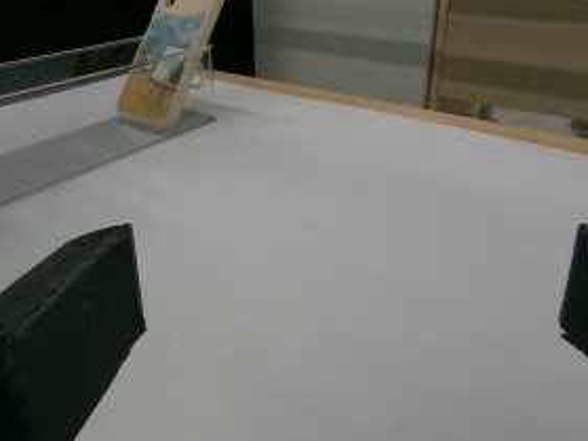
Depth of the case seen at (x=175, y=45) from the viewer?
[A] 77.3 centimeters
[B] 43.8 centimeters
B
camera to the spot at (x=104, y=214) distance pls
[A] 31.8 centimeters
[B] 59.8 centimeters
A
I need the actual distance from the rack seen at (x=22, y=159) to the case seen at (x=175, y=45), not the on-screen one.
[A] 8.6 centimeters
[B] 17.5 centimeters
B
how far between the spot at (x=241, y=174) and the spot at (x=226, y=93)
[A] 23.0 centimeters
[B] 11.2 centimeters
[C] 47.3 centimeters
A
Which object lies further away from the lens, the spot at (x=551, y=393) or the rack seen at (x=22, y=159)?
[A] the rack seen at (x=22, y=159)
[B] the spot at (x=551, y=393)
A
